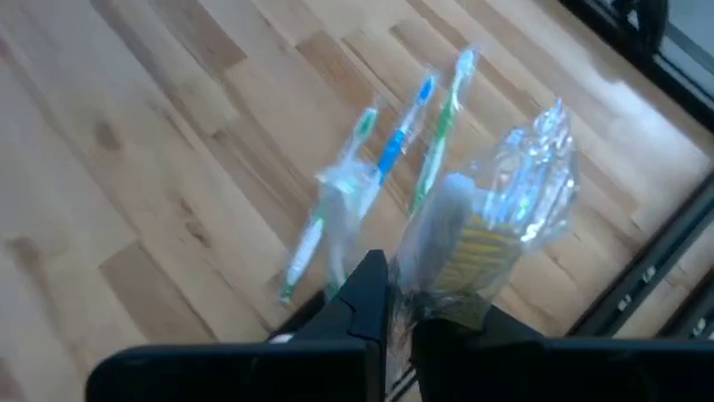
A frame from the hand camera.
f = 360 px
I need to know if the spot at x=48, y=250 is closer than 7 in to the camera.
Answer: No.
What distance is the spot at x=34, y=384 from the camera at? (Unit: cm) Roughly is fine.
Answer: 27 cm.
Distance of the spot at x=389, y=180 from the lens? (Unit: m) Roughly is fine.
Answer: 0.34 m.
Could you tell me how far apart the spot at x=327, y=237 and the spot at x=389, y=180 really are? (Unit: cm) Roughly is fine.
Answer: 8 cm.
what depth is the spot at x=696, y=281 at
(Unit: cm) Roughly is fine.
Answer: 31 cm.
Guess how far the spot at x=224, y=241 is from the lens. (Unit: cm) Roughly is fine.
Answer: 31 cm.
